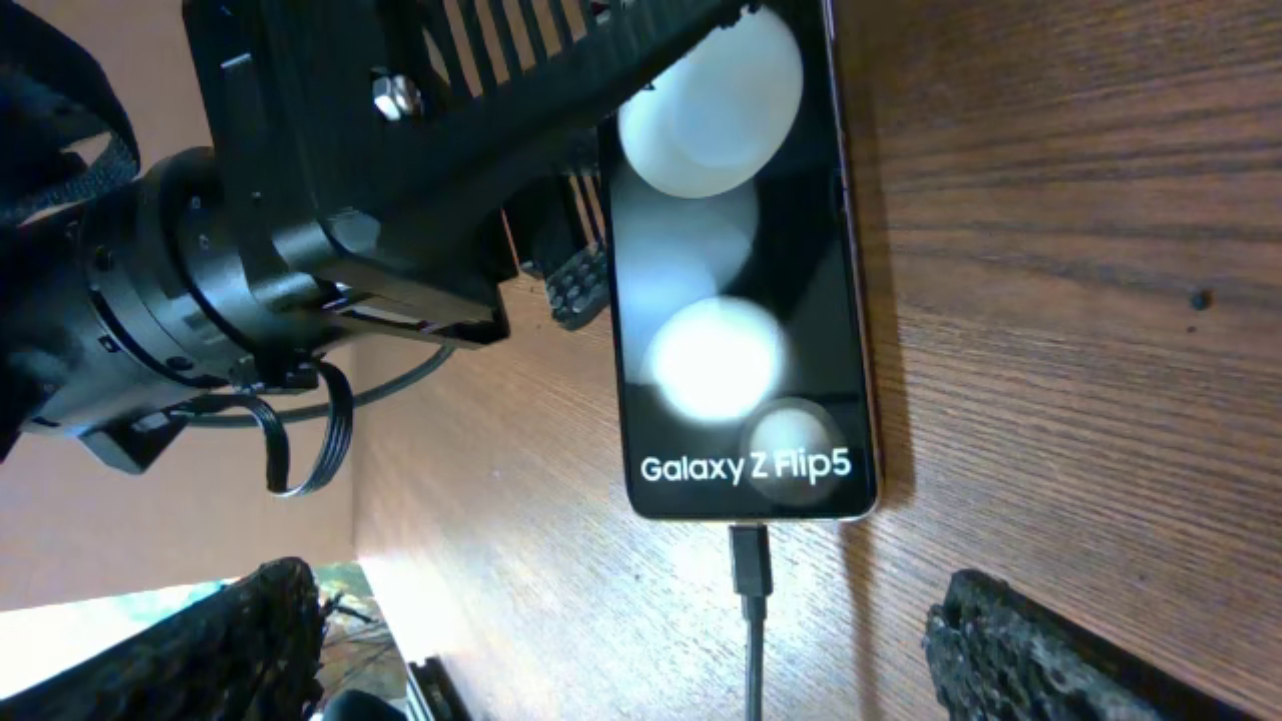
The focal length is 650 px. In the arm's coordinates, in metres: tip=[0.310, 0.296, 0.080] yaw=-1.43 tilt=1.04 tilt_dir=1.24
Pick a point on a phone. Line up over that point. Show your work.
Phone: at (742, 347)
Going straight down, the gripper lands at: (973, 511)
Error right in the picture ≈ -0.050 m
Error up in the picture ≈ 0.035 m
Picture right, in the arm's axes = (cos(yaw), sin(yaw)) = (cos(-1.43), sin(-1.43)) = (0.140, -0.990)
Picture up, in the arm's axes = (-sin(yaw), cos(yaw)) = (0.990, 0.140)
Move = error right × picture right + error up × picture up = -0.050 × (0.140, -0.990) + 0.035 × (0.990, 0.140) = (0.028, 0.054) m
Goal = tip + move = (0.310, 0.296) + (0.028, 0.054) = (0.338, 0.350) m
Length of the move = √(0.028² + 0.054²) = 0.061 m
Already lined up (within 0.02 m)? 0.061 ≥ 0.02, so no
